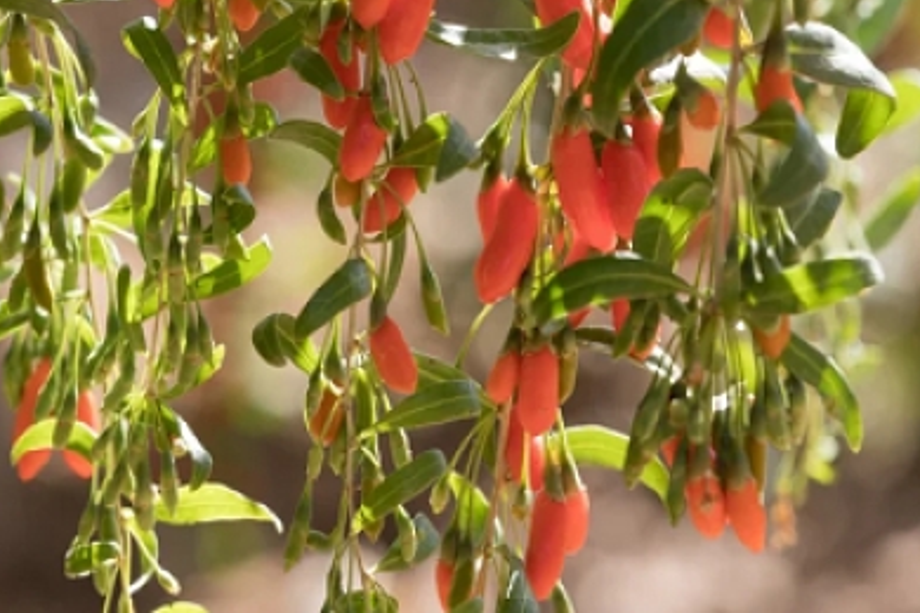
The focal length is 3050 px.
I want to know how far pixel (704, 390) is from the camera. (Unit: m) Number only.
0.456
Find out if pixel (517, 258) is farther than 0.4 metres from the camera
Yes.
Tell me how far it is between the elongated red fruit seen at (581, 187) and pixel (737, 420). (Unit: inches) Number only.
1.7
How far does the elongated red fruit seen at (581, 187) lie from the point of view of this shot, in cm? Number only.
45.5
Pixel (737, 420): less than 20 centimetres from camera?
No.
